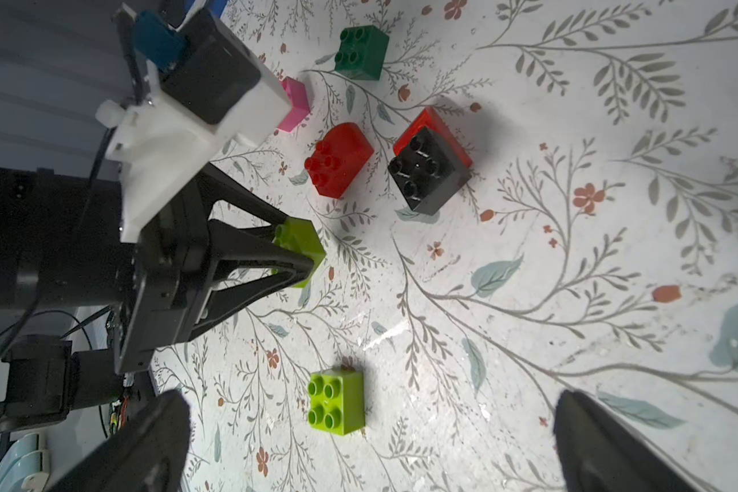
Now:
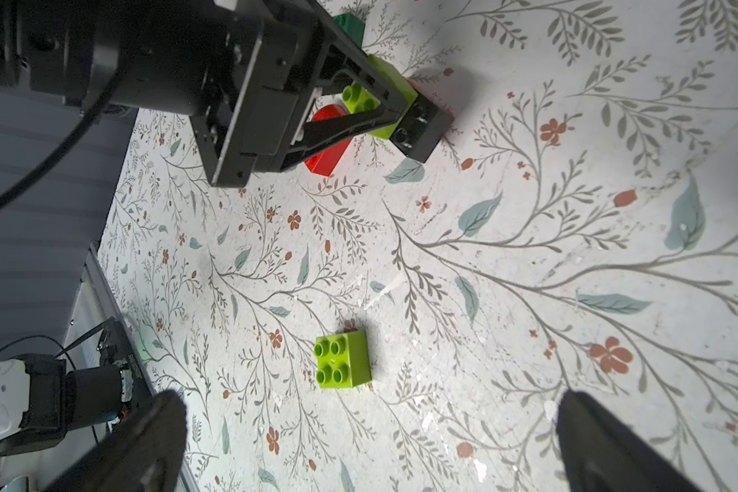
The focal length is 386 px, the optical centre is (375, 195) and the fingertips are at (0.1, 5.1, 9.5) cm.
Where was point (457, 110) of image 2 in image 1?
[481, 152]
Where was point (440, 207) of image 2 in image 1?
[453, 258]
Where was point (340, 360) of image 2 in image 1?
[333, 404]
